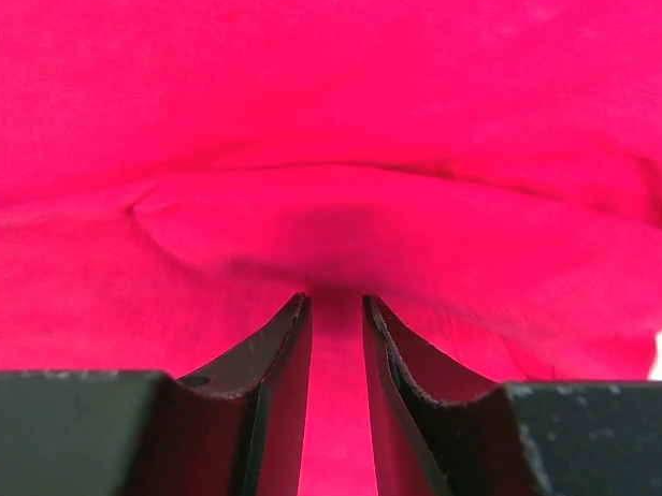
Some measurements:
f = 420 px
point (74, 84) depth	0.121 metres
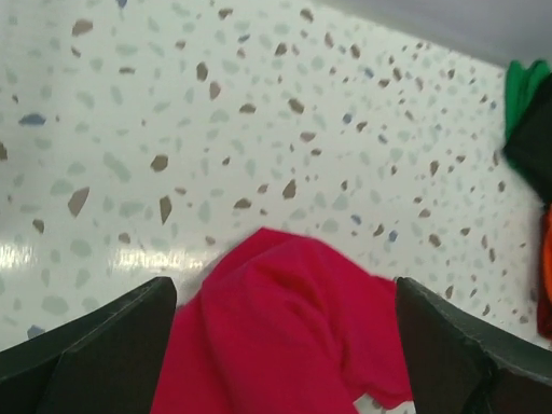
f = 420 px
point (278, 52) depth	0.500 metres
